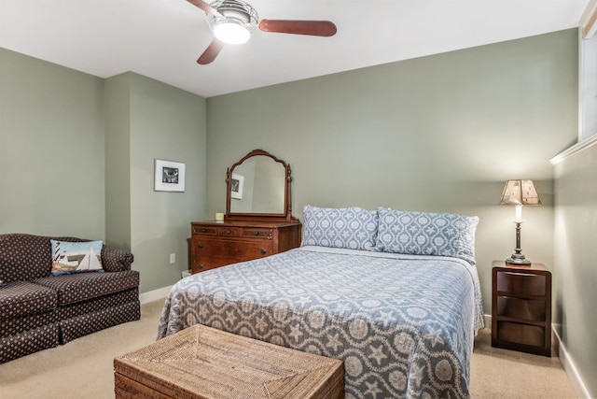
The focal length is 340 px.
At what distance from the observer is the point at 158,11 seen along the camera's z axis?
248 centimetres

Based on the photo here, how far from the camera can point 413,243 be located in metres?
2.83

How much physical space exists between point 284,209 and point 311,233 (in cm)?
74

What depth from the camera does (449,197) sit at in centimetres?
320

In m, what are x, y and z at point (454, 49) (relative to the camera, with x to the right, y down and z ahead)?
(1.47, -1.40, 3.17)

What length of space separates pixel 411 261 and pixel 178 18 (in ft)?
8.42

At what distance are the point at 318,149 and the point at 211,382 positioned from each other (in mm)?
2980

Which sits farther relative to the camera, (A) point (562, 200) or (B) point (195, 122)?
(B) point (195, 122)

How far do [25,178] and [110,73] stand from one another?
142cm

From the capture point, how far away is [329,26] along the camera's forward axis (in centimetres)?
206

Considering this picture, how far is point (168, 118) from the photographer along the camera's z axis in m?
4.15

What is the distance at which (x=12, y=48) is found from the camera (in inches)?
123

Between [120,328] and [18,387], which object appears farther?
[120,328]

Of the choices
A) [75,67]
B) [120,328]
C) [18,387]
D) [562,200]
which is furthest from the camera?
[75,67]

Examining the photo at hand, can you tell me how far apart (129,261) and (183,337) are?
6.50 feet

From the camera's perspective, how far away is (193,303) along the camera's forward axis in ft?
6.01

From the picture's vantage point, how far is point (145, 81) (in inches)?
152

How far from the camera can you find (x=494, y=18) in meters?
2.60

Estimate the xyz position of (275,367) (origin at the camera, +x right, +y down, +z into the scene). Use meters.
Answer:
(-0.09, 0.67, 1.33)

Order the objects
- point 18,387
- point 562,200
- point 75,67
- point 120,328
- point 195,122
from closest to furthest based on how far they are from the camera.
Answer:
point 18,387 < point 562,200 < point 120,328 < point 75,67 < point 195,122

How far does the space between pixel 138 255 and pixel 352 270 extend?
2662mm

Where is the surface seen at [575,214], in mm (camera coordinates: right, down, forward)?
(1773, 96, 2158)

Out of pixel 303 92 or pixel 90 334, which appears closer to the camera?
pixel 90 334
